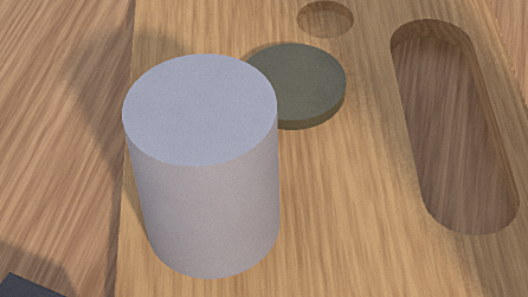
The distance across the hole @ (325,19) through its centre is 29 mm.
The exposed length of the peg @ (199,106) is 69 mm.
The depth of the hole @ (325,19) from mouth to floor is 7 mm.
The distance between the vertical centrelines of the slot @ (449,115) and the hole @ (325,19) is 85 mm.
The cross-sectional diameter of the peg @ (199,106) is 54 mm.
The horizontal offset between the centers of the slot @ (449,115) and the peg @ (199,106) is 118 mm.
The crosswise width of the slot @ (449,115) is 41 mm.
